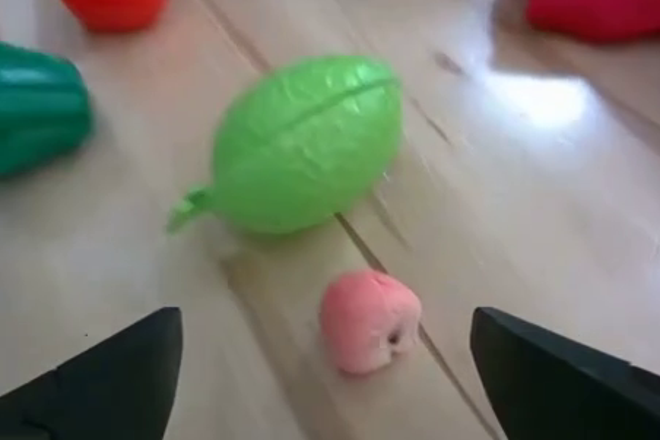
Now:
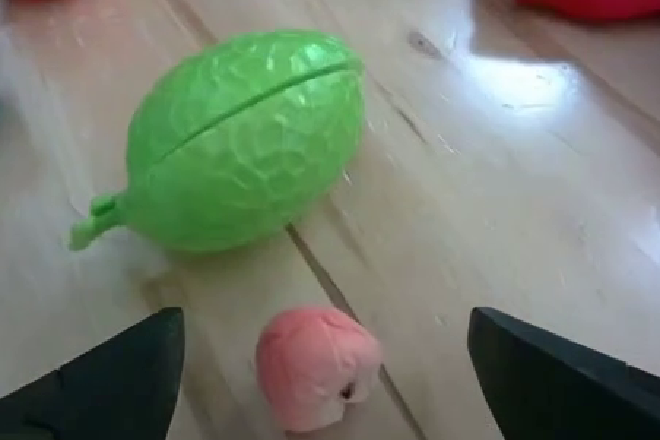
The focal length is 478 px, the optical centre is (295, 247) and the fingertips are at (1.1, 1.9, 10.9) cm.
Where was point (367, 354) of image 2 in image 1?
[411, 305]
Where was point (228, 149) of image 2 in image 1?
[300, 147]
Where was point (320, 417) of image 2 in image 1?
[373, 359]
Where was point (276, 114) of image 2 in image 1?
[336, 119]
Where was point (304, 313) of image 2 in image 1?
[359, 276]
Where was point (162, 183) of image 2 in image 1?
[249, 173]
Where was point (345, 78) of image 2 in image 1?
[388, 90]
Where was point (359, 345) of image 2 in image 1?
[405, 298]
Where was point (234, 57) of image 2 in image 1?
[299, 75]
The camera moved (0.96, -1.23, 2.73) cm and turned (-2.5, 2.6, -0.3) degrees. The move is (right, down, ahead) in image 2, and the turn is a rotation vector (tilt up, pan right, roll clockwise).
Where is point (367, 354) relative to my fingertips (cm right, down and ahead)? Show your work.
Same point in image 1: (411, 305)
Lens distortion: small
Corrected for the turn = (411, 305) rotated by (2.5, -2.6, 0.3) degrees = (388, 284)
Parallax in y = 284 - 354 = -70 px
Pixels from centre = 284 - 247 = 37 px
Depth = (focal length * move down - pixels from centre * move ahead) / parallax = (478 * (-1.23) - 37 * 2.73) / (-70) = (-587.94 - 101.01) / (-70) = -688.95 / (-70) = 9.8 cm
Right of the camera = (x - centre x) * depth / focal length = (367 - 295) * 9.8 / 478 = 1.5 cm
Down from the camera = (y - centre y) * depth / focal length = (354 - 247) * 9.8 / 478 = 2.2 cm
From the fingertips = (right, down, depth) - fingertips = (1.5, 2.2, 9.8) - (1.1, 1.9, 10.9) = (0.4, 0.3, -1.1) cm
If I closed now, would that point be between the fingertips? yes
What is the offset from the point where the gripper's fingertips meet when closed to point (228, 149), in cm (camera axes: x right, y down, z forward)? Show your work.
Same point in image 1: (300, 147)
Lens distortion: small
Corrected for the turn = (300, 147) rotated by (2.5, -2.6, 0.3) degrees = (279, 125)
Parallax in x = 279 - 228 = 51 px
Pixels from centre = 279 - 295 = -16 px
Depth = (focal length * move right - pixels from centre * move ahead) / parallax = (478 * 0.96 - (-16) * 2.73) / 51 = (458.88 - (-43.68)) / 51 = 502.56 / 51 = 9.9 cm
Right of the camera = (x - centre x) * depth / focal length = (228 - 295) * 9.9 / 478 = -1.4 cm
Down from the camera = (y - centre y) * depth / focal length = (149 - 247) * 9.9 / 478 = -2.0 cm
From the fingertips = (right, down, depth) - fingertips = (-1.4, -2.0, 9.9) - (1.1, 1.9, 10.9) = (-2.5, -3.9, -1.0) cm
If I closed now, would that point be between the fingertips? no
